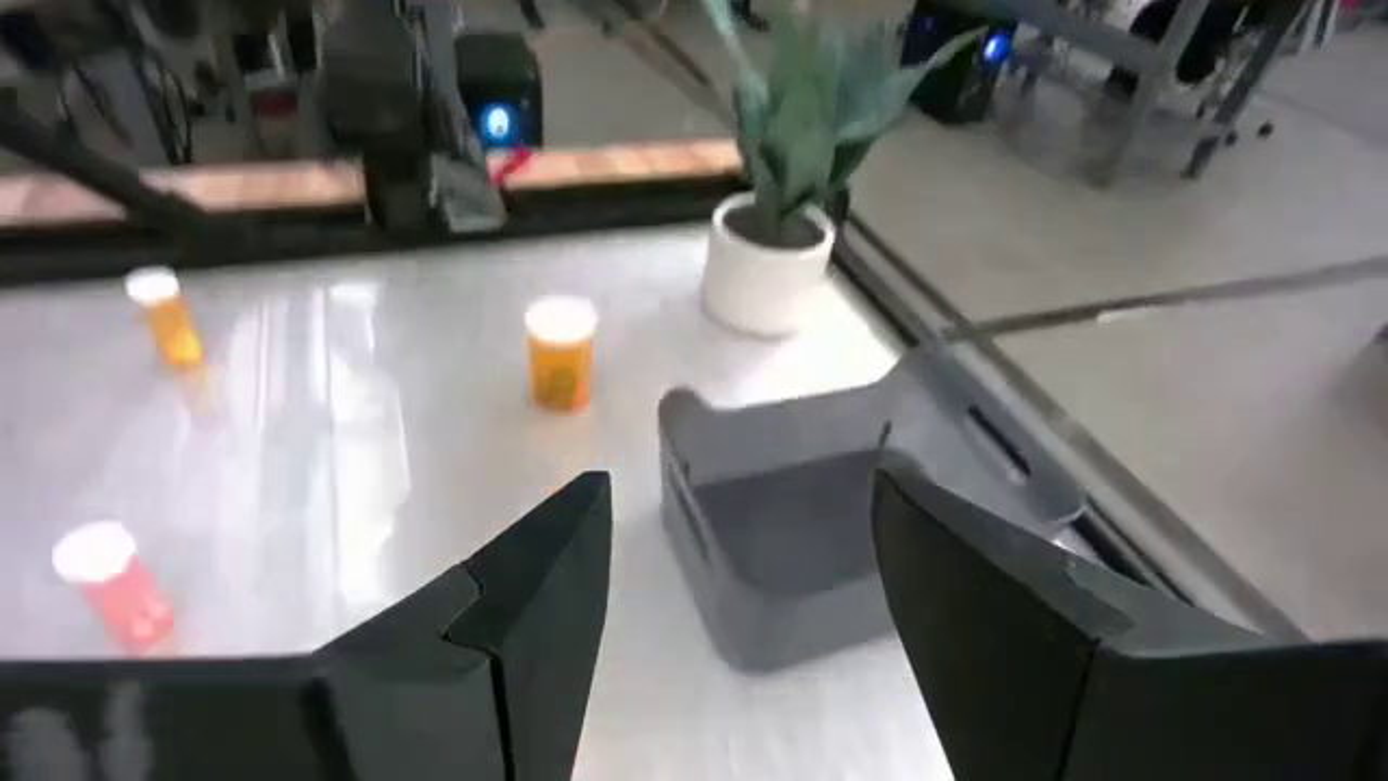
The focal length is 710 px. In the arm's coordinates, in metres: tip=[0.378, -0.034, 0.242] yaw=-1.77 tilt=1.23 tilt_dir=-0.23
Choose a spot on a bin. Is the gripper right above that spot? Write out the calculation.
Bin: pixel (792, 532)
Going straight down, the gripper lands: below the image
Gap right in the image ≈ 0.070 m
Gap up in the image ≈ 0.194 m
Image right, in the arm's axes = (cos(yaw), sin(yaw)) = (cos(-1.77), sin(-1.77)) = (-0.198, -0.980)
Image up, in the arm's axes = (-sin(yaw), cos(yaw)) = (0.980, -0.198)
Move = gap right × image right + gap up × image up = 0.070 × (-0.198, -0.980) + 0.194 × (0.980, -0.198) = (0.176, -0.107) m
Target = tip + move = (0.378, -0.034) + (0.176, -0.107) = (0.554, -0.141) m
Distance to move = √(0.176² + (-0.107)²) = 0.206 m
Lined up (within 0.02 m)? 0.206 ≥ 0.02, so no
